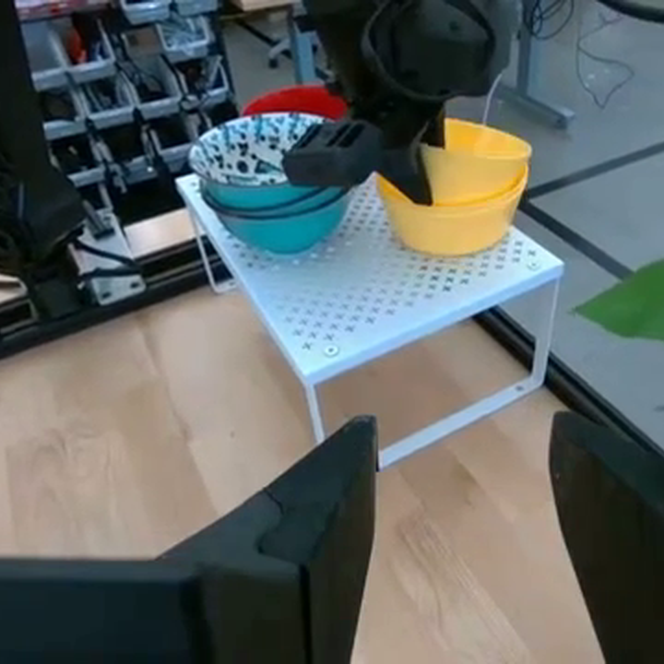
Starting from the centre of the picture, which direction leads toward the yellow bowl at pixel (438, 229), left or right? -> right
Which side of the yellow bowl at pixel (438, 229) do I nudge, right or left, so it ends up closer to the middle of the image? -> right
